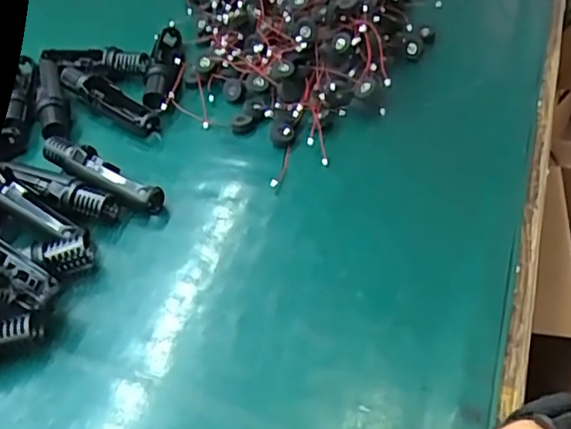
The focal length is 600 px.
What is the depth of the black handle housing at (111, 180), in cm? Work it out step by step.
Endpoints: (44, 141), (163, 206)
Physical size ~ 11.3 cm
Size in pixels = sqrt((163 - 44)**2 + (206 - 141)**2) = 136 px
Distance from the camera = focal length * physical size / size in pixels = 600 * 11.3 / 136 = 49.9 cm
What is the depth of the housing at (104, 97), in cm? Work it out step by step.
Endpoints: (61, 67), (159, 133)
Physical size ~ 11.2 cm
Size in pixels = sqrt((159 - 61)**2 + (133 - 67)**2) = 118 px
Distance from the camera = focal length * physical size / size in pixels = 600 * 11.2 / 118 = 56.9 cm
